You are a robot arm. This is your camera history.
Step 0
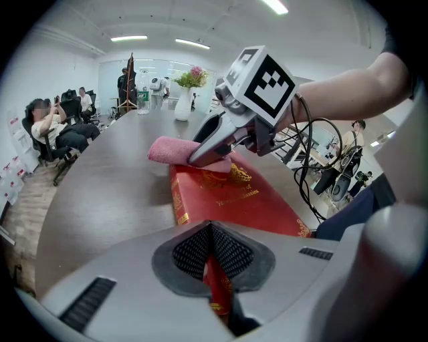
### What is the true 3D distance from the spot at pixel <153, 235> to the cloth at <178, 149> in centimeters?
12.3 cm

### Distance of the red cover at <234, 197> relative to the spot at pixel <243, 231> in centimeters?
6.6 cm

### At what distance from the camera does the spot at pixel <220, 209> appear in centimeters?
12.8 cm

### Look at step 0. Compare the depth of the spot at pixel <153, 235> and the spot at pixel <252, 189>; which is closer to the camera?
The spot at pixel <153, 235>

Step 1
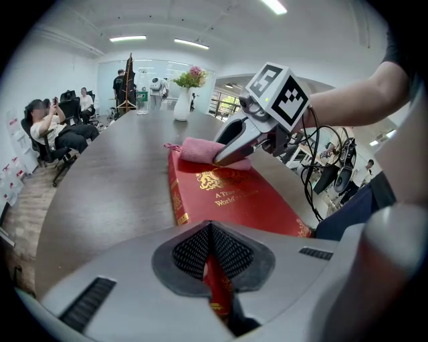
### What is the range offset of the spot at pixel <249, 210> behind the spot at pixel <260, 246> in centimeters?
7.7 cm

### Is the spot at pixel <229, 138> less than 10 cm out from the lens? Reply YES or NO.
NO

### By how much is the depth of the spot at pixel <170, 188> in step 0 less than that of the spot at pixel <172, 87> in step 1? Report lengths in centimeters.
297.9 cm

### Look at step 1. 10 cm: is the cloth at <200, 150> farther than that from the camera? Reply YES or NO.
YES

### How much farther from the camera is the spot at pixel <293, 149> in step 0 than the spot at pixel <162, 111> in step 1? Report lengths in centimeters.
112.1 cm

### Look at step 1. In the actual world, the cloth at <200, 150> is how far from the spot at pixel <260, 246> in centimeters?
15.8 cm

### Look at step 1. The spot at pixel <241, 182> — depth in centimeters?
17.8 cm

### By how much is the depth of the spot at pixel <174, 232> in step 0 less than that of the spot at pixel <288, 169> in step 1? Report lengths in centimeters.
31.6 cm

